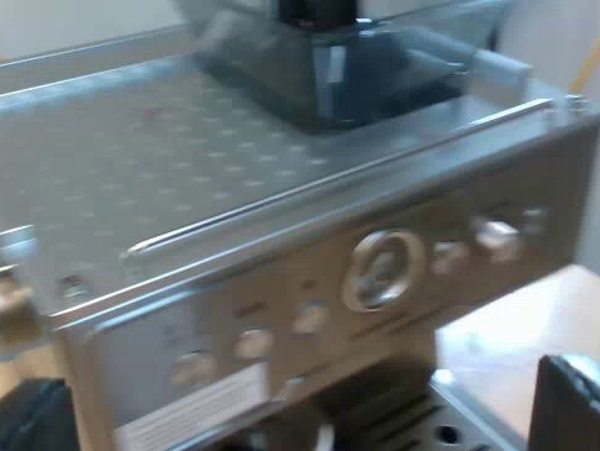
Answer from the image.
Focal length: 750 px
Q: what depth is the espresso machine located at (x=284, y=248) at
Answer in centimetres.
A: 30.8 centimetres
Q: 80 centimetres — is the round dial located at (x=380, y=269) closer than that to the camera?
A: yes
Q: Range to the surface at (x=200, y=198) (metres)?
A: 0.335 metres
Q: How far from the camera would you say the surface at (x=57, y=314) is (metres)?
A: 0.261 metres
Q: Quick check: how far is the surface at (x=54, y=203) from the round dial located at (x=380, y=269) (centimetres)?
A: 15.2 centimetres
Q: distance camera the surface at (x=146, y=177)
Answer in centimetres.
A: 35.4 centimetres
